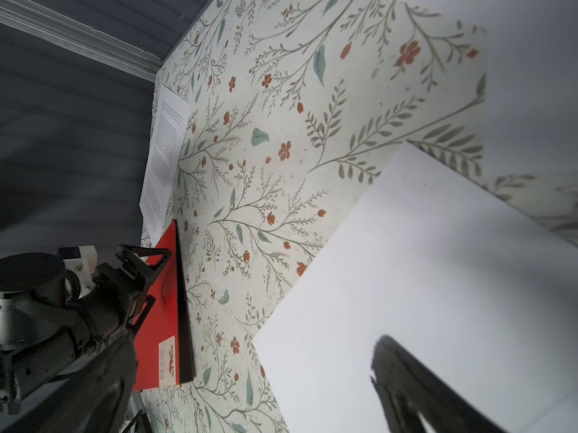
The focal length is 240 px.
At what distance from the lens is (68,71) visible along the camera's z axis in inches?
19.29

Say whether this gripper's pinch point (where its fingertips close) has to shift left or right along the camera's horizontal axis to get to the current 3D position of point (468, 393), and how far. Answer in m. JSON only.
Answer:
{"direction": "right", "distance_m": 0.096}

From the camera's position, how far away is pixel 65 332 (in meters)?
0.23

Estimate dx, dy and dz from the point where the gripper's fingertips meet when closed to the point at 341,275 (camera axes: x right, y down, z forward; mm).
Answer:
(49, -11, 82)

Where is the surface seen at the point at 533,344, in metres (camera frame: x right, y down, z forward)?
(0.098, 0.049, 0.115)

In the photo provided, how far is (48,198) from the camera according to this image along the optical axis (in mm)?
484

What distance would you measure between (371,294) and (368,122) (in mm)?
105

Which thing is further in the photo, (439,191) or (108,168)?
(108,168)

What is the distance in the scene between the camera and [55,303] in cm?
19.6

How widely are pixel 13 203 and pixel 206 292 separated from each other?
0.51m

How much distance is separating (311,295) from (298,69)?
182 millimetres

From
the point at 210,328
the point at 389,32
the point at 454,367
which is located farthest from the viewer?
the point at 210,328

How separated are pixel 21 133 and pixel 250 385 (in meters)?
0.65

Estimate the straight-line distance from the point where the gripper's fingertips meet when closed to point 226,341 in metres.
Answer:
0.21

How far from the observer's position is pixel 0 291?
16.4 cm

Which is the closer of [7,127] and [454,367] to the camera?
[454,367]

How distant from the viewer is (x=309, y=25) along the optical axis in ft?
0.69

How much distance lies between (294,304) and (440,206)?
0.12 meters

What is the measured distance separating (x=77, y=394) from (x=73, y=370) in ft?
1.54

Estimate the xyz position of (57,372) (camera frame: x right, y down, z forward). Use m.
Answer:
(-0.230, 0.146, 0.216)

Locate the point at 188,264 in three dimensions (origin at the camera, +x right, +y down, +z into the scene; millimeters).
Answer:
(-158, 70, 361)

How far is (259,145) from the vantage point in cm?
25.2

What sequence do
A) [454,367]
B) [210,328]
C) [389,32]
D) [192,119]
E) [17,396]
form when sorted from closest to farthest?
[454,367]
[389,32]
[17,396]
[210,328]
[192,119]

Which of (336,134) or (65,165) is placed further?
(65,165)

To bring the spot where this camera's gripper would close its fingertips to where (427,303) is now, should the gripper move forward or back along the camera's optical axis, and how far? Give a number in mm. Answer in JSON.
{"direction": "forward", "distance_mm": 47}

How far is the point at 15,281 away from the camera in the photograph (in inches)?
6.90

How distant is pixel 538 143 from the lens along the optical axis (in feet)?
0.38
